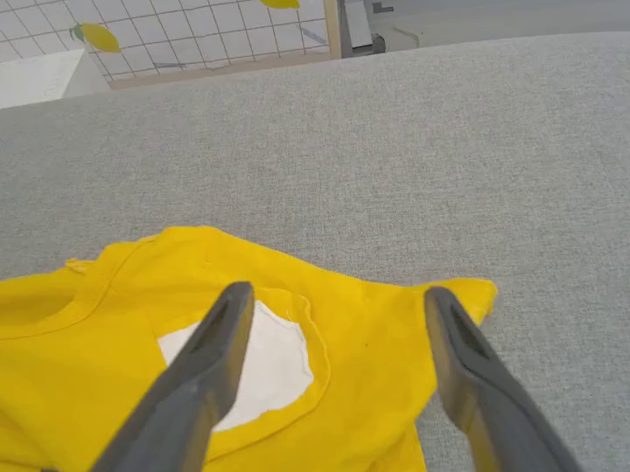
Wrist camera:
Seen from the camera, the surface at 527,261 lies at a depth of 21.5 centimetres.
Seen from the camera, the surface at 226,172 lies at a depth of 27.4 centimetres.
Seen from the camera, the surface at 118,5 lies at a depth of 76.4 centimetres.
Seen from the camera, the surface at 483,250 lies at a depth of 22.1 centimetres.
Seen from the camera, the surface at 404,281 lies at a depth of 21.4 centimetres.
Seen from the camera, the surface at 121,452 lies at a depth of 6.3 centimetres.
